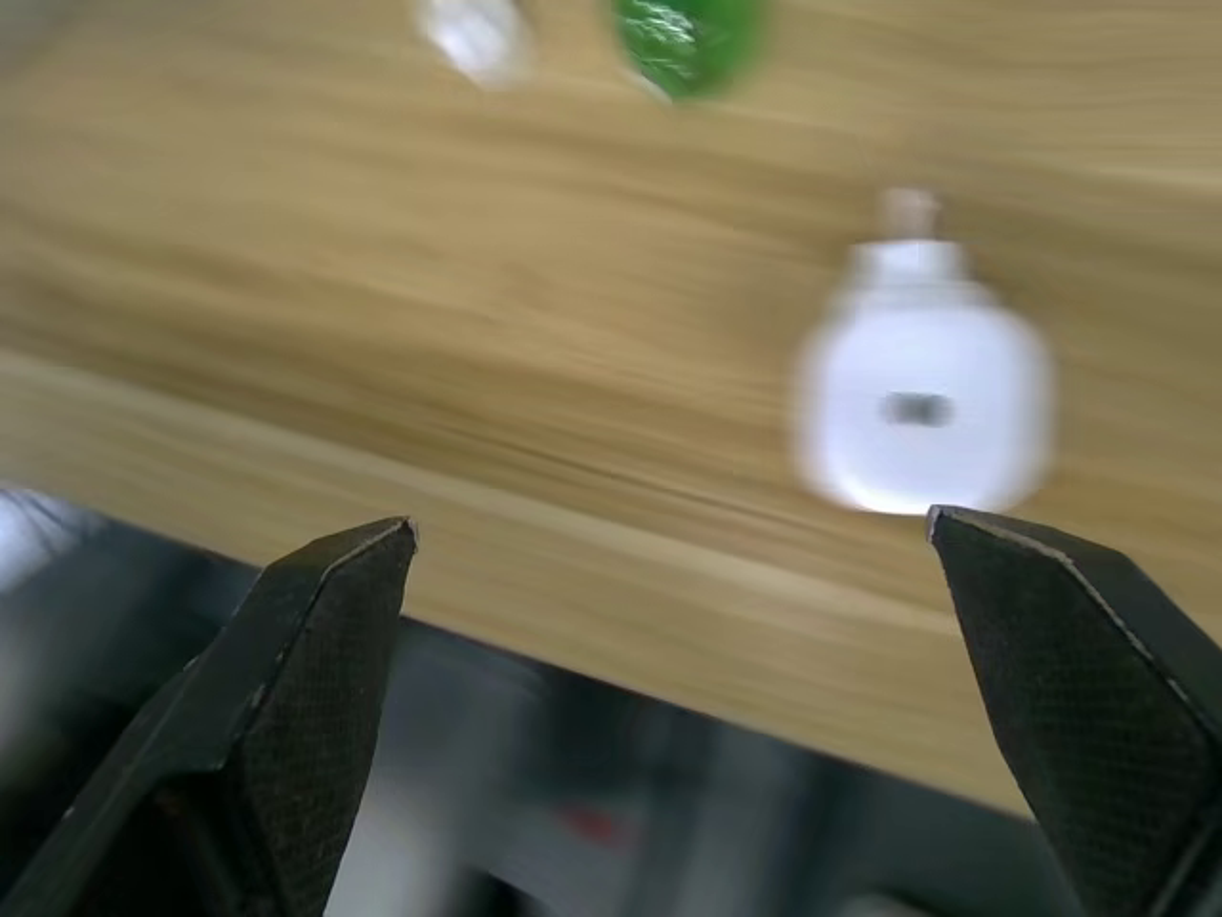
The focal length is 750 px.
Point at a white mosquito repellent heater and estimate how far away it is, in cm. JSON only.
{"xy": [927, 381], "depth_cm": 19.1}
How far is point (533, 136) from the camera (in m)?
0.246
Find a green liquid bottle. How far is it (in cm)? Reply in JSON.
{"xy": [684, 46], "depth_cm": 21.6}
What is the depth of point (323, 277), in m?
0.270
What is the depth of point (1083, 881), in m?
0.072
